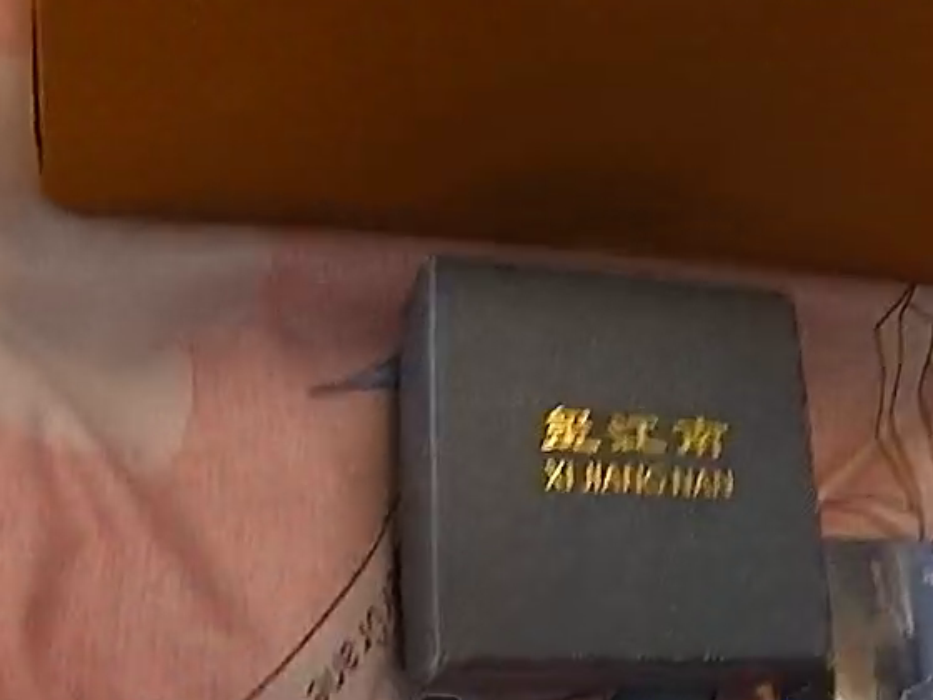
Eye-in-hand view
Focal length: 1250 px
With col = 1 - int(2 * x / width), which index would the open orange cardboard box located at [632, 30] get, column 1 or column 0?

column 0

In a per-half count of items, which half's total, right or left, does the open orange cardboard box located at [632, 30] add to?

right

